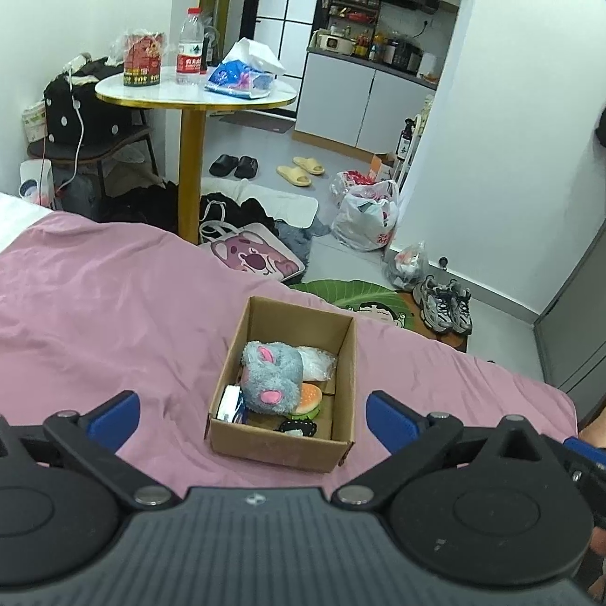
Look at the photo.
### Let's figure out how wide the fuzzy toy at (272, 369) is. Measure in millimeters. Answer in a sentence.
In reality, the fuzzy toy at (272, 369) is 67 mm wide.

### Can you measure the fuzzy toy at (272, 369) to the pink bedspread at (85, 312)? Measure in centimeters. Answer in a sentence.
The fuzzy toy at (272, 369) and the pink bedspread at (85, 312) sit about 32.9 cm from each other.

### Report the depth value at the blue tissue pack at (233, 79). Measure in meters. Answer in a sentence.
The camera sees the blue tissue pack at (233, 79) at a depth of 0.656 m.

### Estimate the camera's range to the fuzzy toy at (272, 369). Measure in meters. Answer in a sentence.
From the lens, the fuzzy toy at (272, 369) is about 0.379 m away.

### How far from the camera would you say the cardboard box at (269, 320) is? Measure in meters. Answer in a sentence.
The range from the camera to the cardboard box at (269, 320) is 0.489 m.

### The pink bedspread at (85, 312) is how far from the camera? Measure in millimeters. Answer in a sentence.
The pink bedspread at (85, 312) lies at roughly 517 mm from the camera.

